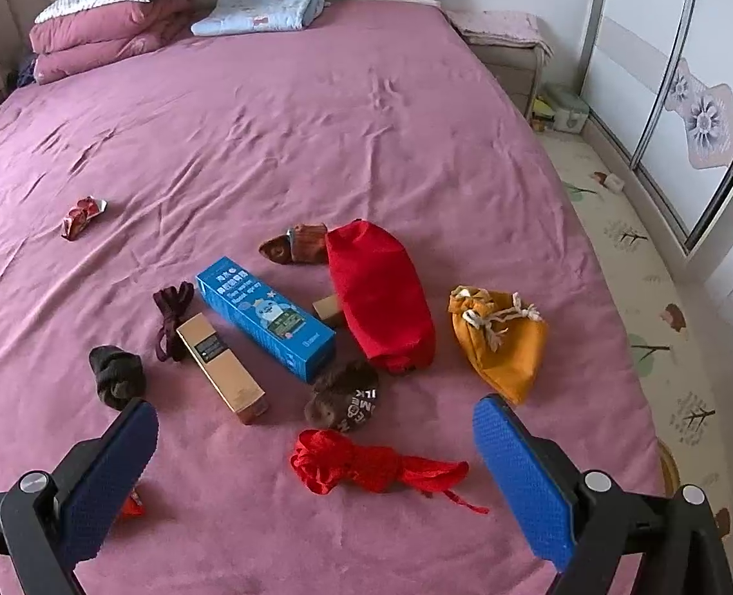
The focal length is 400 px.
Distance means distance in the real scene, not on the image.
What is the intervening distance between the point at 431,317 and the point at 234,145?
0.482m

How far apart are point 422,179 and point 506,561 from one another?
0.530 m

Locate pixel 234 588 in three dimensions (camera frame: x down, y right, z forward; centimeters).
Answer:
(25.8, -10.5, 26.3)

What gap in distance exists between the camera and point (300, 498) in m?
0.322

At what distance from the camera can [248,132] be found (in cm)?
67.7

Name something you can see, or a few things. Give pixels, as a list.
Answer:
- red cord (370, 468)

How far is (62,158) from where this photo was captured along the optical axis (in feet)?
2.153

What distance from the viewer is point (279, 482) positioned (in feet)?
1.081

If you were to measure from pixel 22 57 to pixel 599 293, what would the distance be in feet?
9.059

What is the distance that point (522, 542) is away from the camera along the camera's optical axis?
0.301 meters

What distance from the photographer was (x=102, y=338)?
0.405 m

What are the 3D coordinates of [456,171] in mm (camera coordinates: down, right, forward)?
(-205, 152, 620)

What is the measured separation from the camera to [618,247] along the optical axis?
50.92 inches

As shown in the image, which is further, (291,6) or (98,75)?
(291,6)

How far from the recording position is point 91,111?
797mm

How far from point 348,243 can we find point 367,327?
12.5cm

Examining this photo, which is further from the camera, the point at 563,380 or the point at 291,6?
the point at 291,6

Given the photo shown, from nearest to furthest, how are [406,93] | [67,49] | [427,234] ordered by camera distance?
[427,234]
[406,93]
[67,49]
